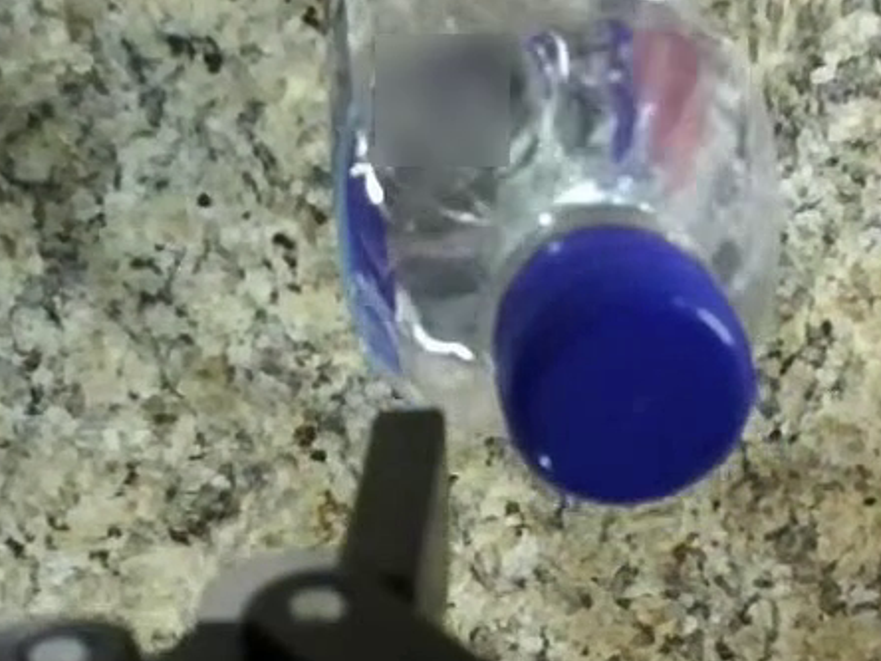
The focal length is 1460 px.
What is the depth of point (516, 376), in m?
0.166
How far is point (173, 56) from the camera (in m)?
0.320
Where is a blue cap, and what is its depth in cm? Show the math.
Location: (628, 368)
Edge pixels: (595, 224), (651, 501)
Apparent span = √((651 - 595)² + (501 - 224)²) = 283 px
Physical span ≈ 3.4 cm
Depth = focal length × physical span / apparent span = 1460 × 3.4 / 283 = 17.5 cm
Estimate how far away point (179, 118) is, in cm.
32.6
